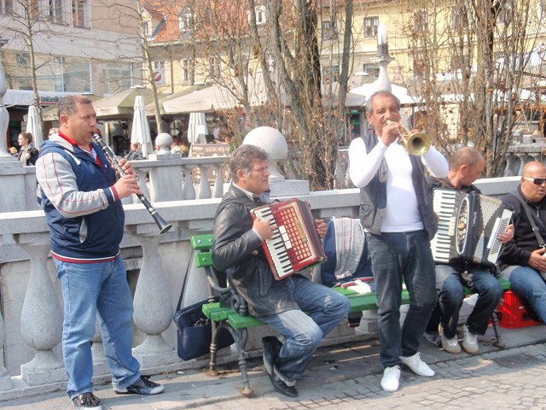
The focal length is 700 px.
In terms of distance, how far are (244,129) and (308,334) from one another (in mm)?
5316

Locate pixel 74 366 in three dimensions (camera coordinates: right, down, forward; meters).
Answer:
(-1.17, 0.95, 4.13)

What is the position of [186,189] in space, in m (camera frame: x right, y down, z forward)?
(-1.56, -0.28, 12.65)

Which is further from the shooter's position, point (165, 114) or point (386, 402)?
point (165, 114)

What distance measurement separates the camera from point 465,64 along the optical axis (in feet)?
29.3

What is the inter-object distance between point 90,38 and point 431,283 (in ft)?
115

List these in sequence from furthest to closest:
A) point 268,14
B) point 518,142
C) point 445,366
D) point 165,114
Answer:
1. point 165,114
2. point 518,142
3. point 268,14
4. point 445,366

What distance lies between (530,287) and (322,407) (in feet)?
7.63

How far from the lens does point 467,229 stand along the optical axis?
5.39 m

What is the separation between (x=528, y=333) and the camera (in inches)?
236

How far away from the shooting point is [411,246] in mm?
4746

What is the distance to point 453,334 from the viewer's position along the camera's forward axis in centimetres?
545

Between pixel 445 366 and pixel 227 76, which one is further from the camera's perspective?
pixel 227 76

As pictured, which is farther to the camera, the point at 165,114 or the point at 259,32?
the point at 165,114

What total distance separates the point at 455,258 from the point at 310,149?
10.5ft

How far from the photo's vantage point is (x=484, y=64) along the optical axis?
8.73 m

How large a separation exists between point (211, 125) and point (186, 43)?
416 inches

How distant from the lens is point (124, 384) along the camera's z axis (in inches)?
177

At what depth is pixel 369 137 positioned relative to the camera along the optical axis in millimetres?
4766

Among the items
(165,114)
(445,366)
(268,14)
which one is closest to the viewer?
(445,366)

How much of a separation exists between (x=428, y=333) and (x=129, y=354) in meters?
2.56

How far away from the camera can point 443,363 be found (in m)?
5.29

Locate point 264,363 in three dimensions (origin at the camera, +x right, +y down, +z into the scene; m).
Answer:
(-0.06, 1.13, 5.00)
